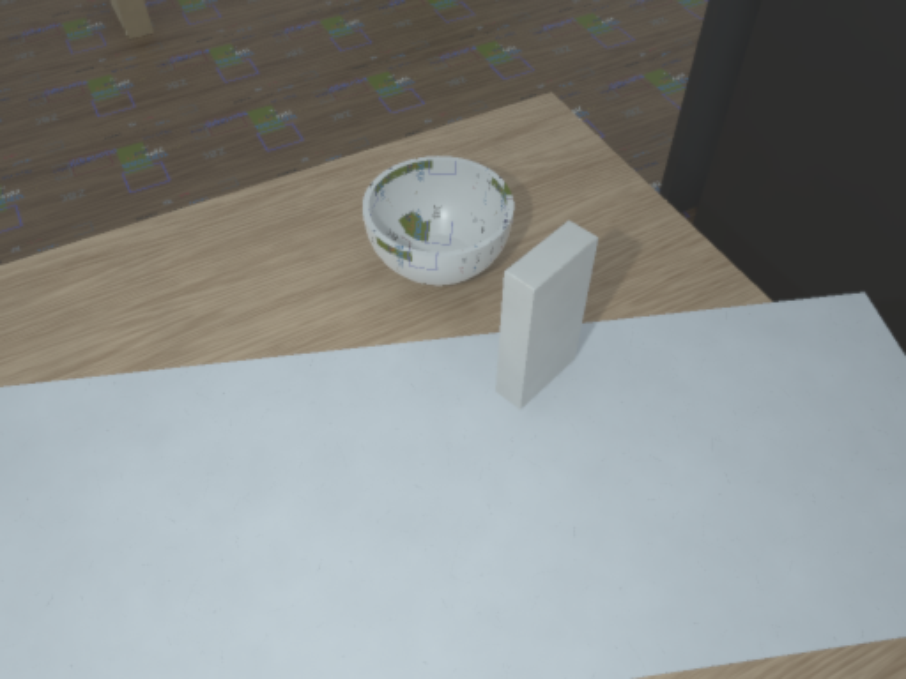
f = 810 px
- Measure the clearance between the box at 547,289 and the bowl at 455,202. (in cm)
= 7
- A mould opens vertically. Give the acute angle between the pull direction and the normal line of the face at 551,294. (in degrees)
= 90
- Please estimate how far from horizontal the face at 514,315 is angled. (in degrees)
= 90
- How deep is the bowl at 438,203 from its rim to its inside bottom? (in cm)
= 6
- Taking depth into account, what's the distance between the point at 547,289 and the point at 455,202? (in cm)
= 22
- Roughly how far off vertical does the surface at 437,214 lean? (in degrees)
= 42
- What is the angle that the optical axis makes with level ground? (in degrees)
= 50
